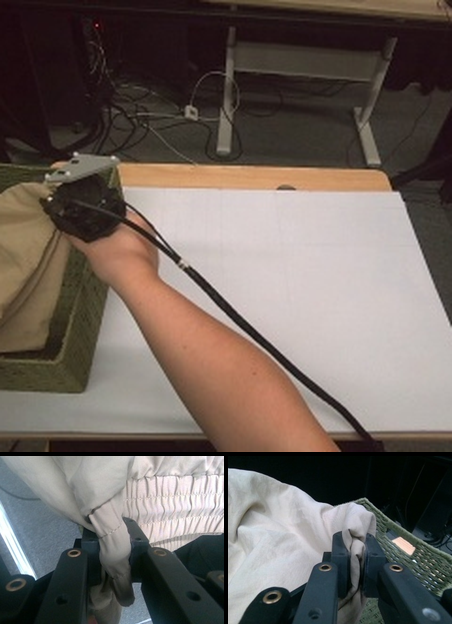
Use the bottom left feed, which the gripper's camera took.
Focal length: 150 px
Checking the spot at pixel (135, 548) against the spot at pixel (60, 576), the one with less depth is the spot at pixel (60, 576).
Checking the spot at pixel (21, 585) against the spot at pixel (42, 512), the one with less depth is the spot at pixel (21, 585).
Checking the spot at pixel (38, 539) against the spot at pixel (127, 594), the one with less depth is the spot at pixel (127, 594).
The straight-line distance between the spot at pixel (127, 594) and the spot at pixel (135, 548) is 2.8 centimeters.
